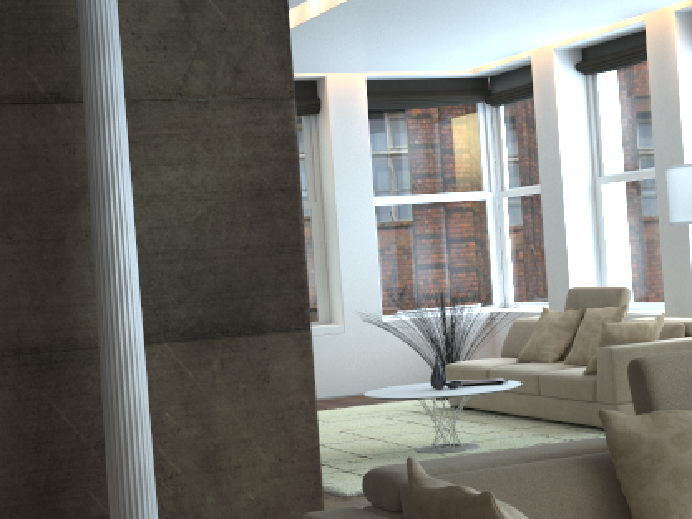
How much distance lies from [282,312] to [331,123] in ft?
24.8

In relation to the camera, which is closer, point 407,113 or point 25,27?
point 25,27

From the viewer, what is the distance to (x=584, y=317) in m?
10.9

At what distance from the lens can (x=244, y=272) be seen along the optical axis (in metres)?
6.28

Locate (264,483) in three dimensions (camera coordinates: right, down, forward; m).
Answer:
(-0.35, 0.96, 6.29)

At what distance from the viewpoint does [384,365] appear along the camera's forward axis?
45.5 feet

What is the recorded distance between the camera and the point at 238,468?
6245 millimetres

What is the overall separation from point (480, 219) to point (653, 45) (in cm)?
361

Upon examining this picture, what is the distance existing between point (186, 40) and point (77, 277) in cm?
110

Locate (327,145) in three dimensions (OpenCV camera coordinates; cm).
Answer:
(-17, -107, 1381)

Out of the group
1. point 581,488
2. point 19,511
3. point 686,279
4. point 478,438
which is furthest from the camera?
point 686,279

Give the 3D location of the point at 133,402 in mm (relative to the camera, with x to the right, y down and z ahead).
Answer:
(-828, 557, 5773)

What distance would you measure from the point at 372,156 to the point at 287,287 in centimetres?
803

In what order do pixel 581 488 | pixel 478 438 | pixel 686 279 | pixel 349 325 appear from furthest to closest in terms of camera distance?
pixel 349 325
pixel 686 279
pixel 478 438
pixel 581 488

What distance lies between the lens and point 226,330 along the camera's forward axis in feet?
20.5

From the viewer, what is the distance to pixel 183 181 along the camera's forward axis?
6.19 metres

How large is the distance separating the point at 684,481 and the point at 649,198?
8485 mm

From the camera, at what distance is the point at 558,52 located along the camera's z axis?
1290 cm

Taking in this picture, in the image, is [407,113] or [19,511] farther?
[407,113]

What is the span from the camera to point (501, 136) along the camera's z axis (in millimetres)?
14633

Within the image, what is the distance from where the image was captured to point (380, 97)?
14.1 m

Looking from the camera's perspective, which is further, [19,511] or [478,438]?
[478,438]

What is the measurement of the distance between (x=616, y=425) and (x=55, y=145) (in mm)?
2862
